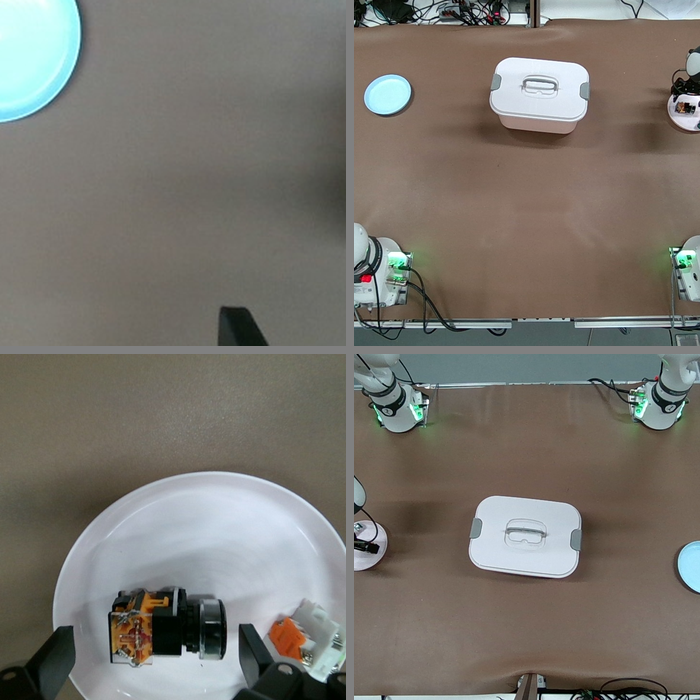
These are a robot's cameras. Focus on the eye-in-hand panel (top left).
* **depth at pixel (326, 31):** 59.9 centimetres
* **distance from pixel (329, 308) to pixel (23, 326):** 34.6 centimetres
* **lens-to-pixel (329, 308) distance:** 67.8 centimetres
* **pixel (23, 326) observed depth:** 64.6 centimetres
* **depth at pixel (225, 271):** 65.4 centimetres
